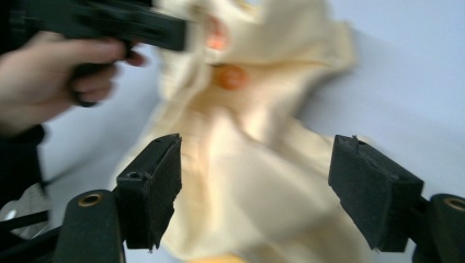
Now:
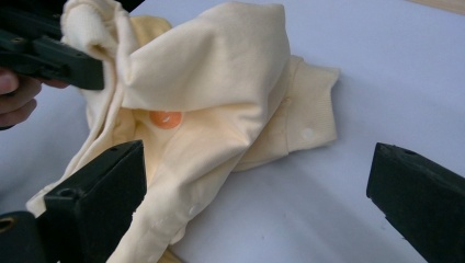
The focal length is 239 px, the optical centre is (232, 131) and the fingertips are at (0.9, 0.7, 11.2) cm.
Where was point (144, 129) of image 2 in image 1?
[211, 94]
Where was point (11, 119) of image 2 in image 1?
[99, 96]
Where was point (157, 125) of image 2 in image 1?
[224, 87]
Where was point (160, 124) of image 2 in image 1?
[227, 86]
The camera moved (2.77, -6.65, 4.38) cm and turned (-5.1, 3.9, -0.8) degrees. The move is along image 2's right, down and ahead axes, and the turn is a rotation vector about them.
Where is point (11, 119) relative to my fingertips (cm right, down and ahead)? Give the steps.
Match in image 1: (99, 96)
Lens distortion: small
Corrected for the turn = (99, 96) rotated by (5.1, -3.9, 0.8) degrees = (75, 70)
Shift in x = 75 − 11 = 64 px
Pixels from centre = 75 − 232 = -157 px
Depth = (focal length × move right − pixels from centre × move ahead) / shift = (239 × 2.77 − (-157) × 4.38) / 64 = (662.03 − (-687.66)) / 64 = 1349.69 / 64 = 21.1 cm
Right of the camera ≈ -19.7 cm
Down from the camera ≈ -1.0 cm
Offset = (right, down, depth) − fingertips = (-19.7, -1.0, 21.1) − (0.9, 0.7, 11.2) = (-20.6, -1.7, 9.9) cm
Between the fingers? no
